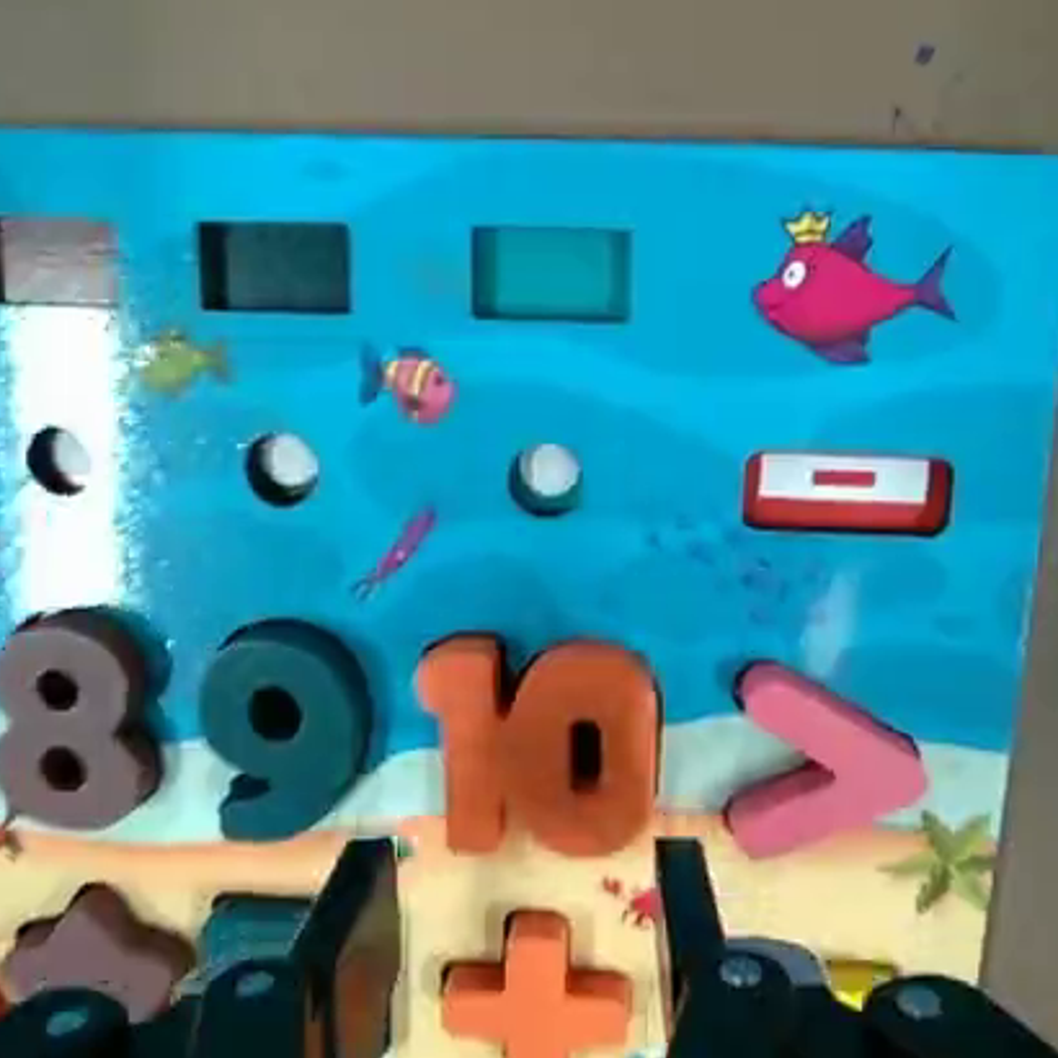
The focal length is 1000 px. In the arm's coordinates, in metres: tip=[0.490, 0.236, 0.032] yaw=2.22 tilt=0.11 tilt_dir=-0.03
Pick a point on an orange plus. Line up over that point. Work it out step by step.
Orange plus: at (527, 999)
Where the gripper would land: (544, 828)
Error right in the image ≈ -0.004 m
Error up in the image ≈ -0.036 m
Image right, in the arm's axes = (cos(yaw), sin(yaw)) = (cos(2.22), sin(2.22)) = (-0.605, 0.797)
Image up, in the arm's axes = (-sin(yaw), cos(yaw)) = (-0.797, -0.605)
Move = error right * image right + error up * image up = -0.004 * (-0.605, 0.797) + (-0.036) * (-0.797, -0.605) = (0.031, 0.019) m
Goal = tip + move = (0.490, 0.236) + (0.031, 0.019) = (0.521, 0.255) m
Length of the move = sqrt(0.031^2 + 0.019^2) = 0.036 m
Lined up before the move (within 0.02 m)? 0.036 >= 0.02, so no
